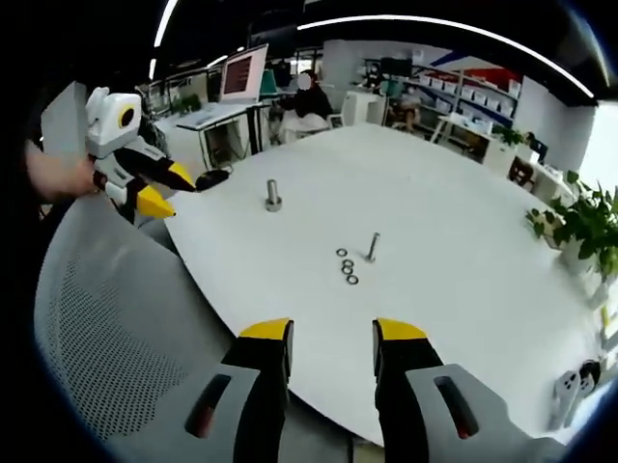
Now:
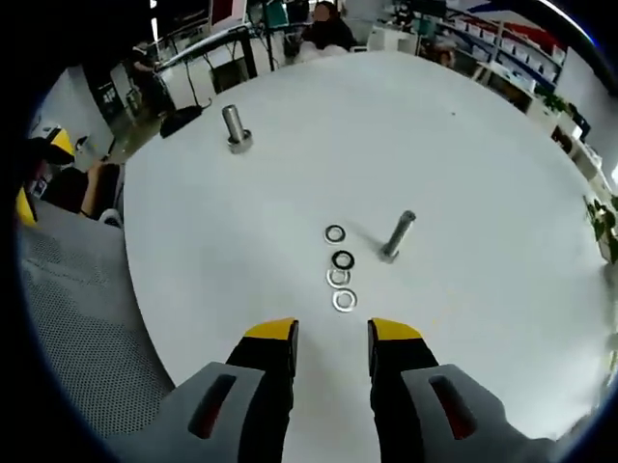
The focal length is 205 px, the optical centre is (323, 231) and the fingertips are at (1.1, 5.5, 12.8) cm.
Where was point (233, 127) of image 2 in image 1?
[272, 195]
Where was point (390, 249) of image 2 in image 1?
[371, 255]
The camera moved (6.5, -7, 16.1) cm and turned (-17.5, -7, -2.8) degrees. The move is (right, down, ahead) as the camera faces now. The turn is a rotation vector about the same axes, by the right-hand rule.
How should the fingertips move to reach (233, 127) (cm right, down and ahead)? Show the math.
In image 1: (272, 195)
Lens distortion: too large to triangulate
Depth ≈ 21.8 cm
Right of the camera ≈ -11.5 cm
Down from the camera ≈ -13.3 cm
From the fingertips = (right, down, depth) - fingertips = (-11.5, -13.3, 21.8) - (1.1, 5.5, 12.8) = (-12.6, -18.8, 9.0) cm
Between the fingers? no
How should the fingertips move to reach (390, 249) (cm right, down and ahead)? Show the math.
In image 1: (371, 255)
Lens distortion: small
Without the rotation = (371, 255) rotated by (17.5, 7, 2.8) degrees = (399, 195)
Shift in y = 195 - 249 = -54 px
Pixels from centre = 195 - 231 = -36 px
Depth = (focal length · move down - pixels from centre · move ahead) / shift = (205 · (-7) - (-36) · 16.1) / (-54) = (-1435 - (-579.6)) / (-54) = -855.4 / (-54) = 15.8 cm
Right of the camera ≈ 5.4 cm
Down from the camera ≈ 1.4 cm
From the fingertips = (right, down, depth) - fingertips = (5.4, 1.4, 15.8) - (1.1, 5.5, 12.8) = (4.3, -4.1, 3.0) cm
Between the fingers? no
